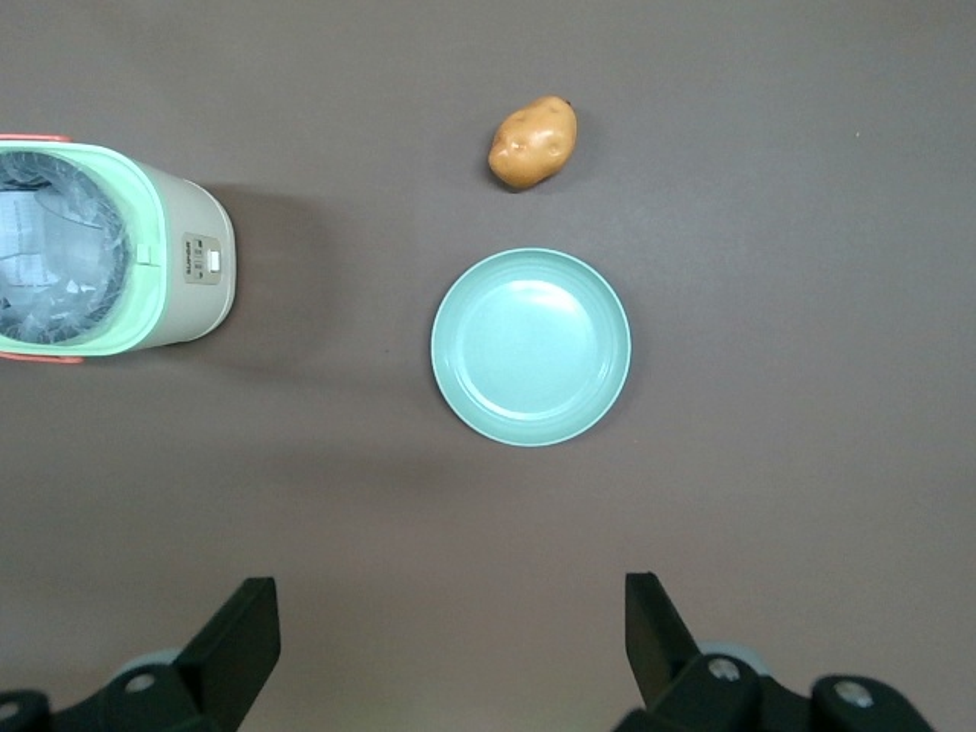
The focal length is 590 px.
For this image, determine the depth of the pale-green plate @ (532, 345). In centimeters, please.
59.8

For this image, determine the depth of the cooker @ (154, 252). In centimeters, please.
44.3

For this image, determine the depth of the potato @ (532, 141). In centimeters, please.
53.3

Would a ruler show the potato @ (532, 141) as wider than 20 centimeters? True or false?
False

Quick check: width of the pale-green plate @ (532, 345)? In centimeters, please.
19.9

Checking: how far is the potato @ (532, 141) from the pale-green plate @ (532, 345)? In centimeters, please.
19.5

